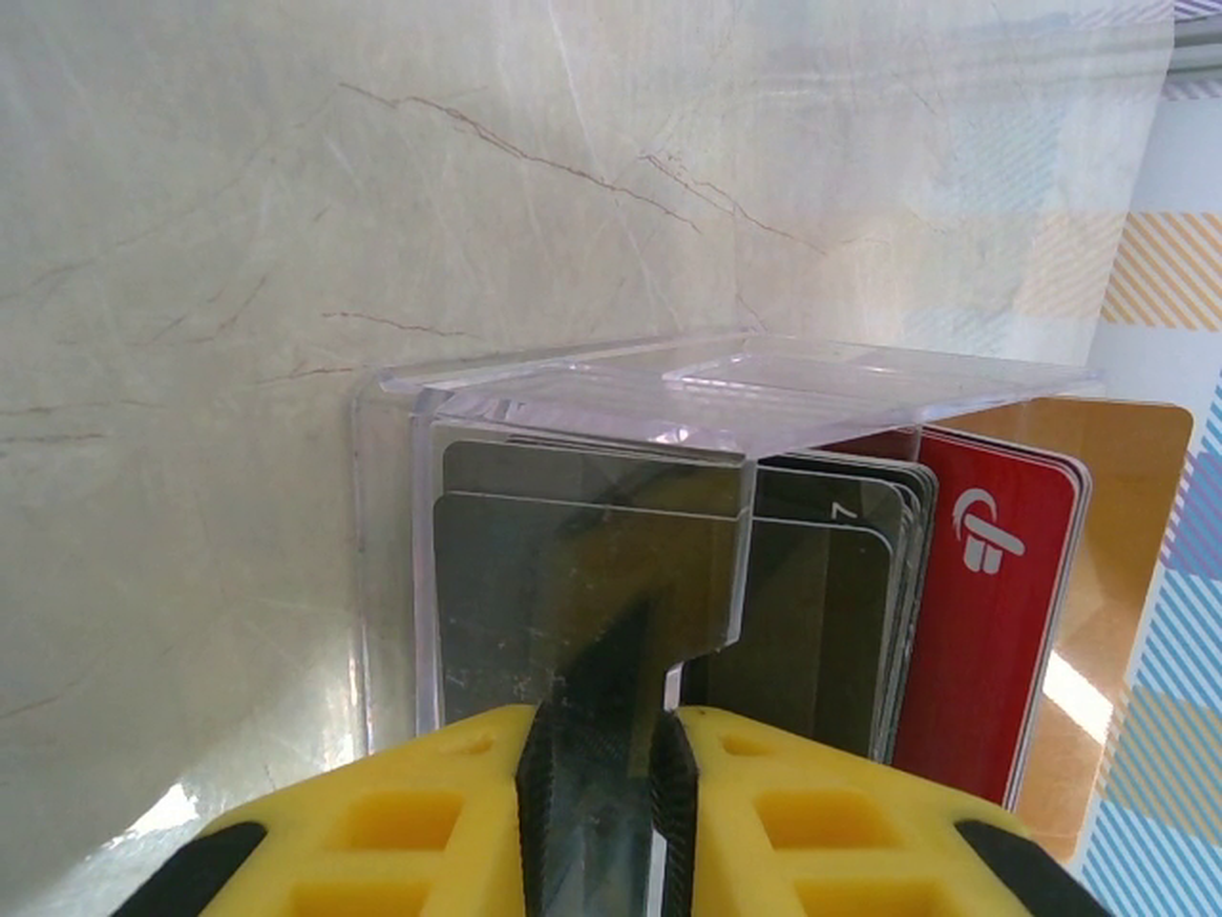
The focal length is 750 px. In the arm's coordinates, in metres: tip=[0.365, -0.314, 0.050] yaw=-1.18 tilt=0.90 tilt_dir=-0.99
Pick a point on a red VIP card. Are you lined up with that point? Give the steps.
Red VIP card: at (1007, 514)
Going straight down, the gripper lands at: (606, 744)
Gap right in the image ≈ 0.045 m
Gap up in the image ≈ 0.025 m
Image right, in the arm's axes = (cos(yaw), sin(yaw)) = (cos(-1.18), sin(-1.18)) = (0.381, -0.925)
Image up, in the arm's axes = (-sin(yaw), cos(yaw)) = (0.925, 0.381)
Move = gap right × image right + gap up × image up = 0.045 × (0.381, -0.925) + 0.025 × (0.925, 0.381) = (0.040, -0.032) m
Goal = tip + move = (0.365, -0.314) + (0.040, -0.032) = (0.405, -0.346) m
Length of the move = √(0.040² + (-0.032)²) = 0.051 m
Lined up (within 0.02 m)? 0.051 ≥ 0.02, so no
